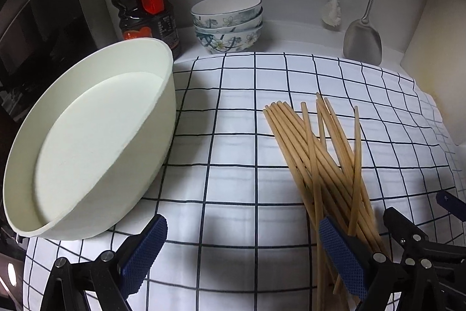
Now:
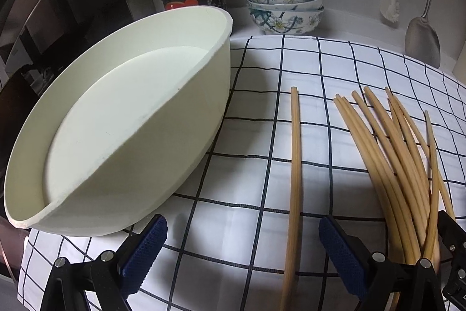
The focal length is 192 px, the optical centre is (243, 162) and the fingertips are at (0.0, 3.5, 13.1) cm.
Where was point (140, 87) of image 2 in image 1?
[108, 113]
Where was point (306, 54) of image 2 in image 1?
[242, 71]
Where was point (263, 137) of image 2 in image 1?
[204, 149]
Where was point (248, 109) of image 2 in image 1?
[192, 126]
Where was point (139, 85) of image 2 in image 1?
[106, 111]
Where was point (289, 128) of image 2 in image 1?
[225, 139]
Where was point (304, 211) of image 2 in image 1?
[237, 201]
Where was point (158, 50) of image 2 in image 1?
[119, 75]
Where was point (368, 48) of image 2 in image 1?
[302, 57]
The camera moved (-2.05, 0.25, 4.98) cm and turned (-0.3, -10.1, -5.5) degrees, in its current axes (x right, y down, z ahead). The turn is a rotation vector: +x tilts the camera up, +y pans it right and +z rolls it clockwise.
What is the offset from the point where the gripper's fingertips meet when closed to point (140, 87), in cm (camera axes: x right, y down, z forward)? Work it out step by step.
Same point in image 1: (108, 113)
Lens distortion: too large to triangulate
Depth ≈ 18.3 cm
Right of the camera ≈ -11.6 cm
Down from the camera ≈ -8.4 cm
From the fingertips = (right, down, depth) − fingertips = (-11.6, -8.4, 18.3) − (0.0, 3.5, 13.1) = (-11.6, -11.9, 5.2) cm
Between the fingers? no
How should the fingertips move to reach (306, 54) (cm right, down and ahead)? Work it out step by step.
Same point in image 1: (242, 71)
Lens distortion: too large to triangulate
Depth ≈ 20.0 cm
Right of the camera ≈ 7.7 cm
Down from the camera ≈ -13.2 cm
From the fingertips = (right, down, depth) − fingertips = (7.7, -13.2, 20.0) − (0.0, 3.5, 13.1) = (7.7, -16.7, 6.9) cm
Between the fingers? no
